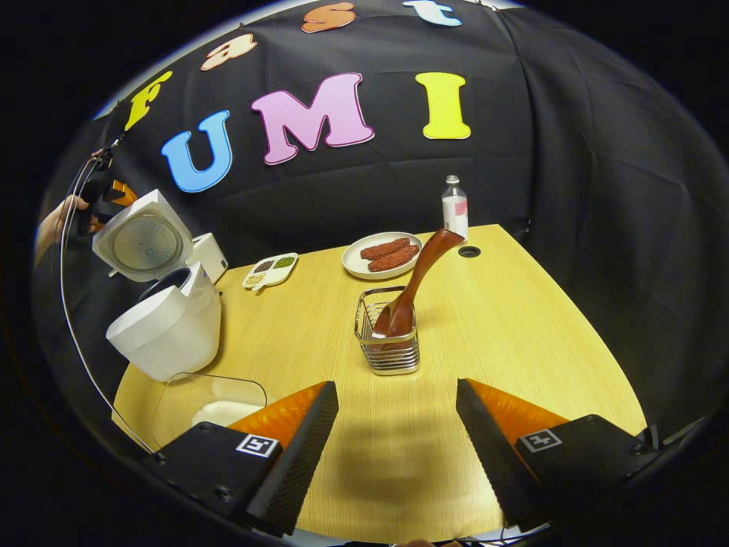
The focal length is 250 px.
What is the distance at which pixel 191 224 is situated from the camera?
28.56 inches

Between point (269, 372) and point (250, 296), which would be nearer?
point (269, 372)

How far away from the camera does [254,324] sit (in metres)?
0.48

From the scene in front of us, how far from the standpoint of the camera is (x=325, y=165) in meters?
0.67

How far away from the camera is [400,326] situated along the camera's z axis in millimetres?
275

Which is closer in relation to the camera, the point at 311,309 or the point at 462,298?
the point at 462,298

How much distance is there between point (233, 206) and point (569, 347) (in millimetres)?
964

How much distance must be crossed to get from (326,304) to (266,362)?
177 millimetres

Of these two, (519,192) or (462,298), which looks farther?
(519,192)

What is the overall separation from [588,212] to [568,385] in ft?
2.10

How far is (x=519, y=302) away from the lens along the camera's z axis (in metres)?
0.35

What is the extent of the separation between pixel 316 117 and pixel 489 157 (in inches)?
22.53

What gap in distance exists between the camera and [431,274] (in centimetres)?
48.6

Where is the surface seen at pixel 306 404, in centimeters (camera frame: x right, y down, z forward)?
(-3.3, 7.7, 10.8)

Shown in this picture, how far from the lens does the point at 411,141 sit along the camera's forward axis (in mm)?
630

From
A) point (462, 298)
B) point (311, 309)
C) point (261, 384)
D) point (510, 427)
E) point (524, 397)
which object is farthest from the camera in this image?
point (311, 309)

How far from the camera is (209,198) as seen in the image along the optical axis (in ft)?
2.25

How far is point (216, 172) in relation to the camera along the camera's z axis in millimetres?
636

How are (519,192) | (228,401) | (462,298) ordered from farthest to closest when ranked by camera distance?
(519,192)
(462,298)
(228,401)

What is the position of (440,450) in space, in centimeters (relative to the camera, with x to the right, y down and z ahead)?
(7.6, 22.2, 19.1)

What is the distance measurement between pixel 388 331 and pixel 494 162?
0.75 m

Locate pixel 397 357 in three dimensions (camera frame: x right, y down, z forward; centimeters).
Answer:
(3.9, 11.8, 28.4)

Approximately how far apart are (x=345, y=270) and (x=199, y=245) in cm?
48.8
